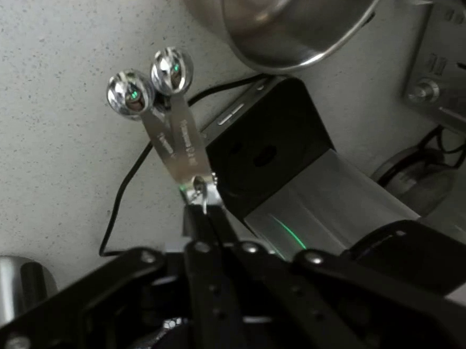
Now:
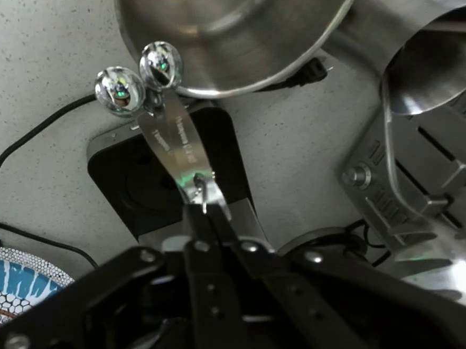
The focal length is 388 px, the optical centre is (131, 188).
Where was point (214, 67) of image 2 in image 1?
[289, 43]
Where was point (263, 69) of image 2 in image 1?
[333, 31]
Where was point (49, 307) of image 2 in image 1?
on the gripper
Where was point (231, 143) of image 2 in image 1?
[308, 105]
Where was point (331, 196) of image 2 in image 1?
[397, 121]
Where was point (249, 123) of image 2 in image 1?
[312, 82]
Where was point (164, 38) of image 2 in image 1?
[234, 36]
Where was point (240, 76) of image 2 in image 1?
[317, 42]
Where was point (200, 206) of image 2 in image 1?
on the gripper
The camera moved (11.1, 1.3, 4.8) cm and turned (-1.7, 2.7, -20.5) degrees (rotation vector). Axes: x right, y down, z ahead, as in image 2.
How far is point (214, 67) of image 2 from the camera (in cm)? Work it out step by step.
In image 1: (289, 43)
Lens distortion: small
Without the rotation = (289, 43) rotated by (1.7, -2.7, 20.5) degrees = (312, 94)
Disparity in x = 312 - 214 = 98 px
Pixels from centre = 312 - 131 = 181 px
Depth = (focal length × move right - pixels from centre × move ahead) / disparity = (388 × 11.1 - 181 × 4.8) / 98 = (4306.8 - 868.8) / 98 = 3438 / 98 = 35.1 cm
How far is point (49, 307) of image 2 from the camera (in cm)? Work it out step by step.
In image 1: it moves with the camera, so can't triangulate
Estimated depth ≈ 9.7 cm
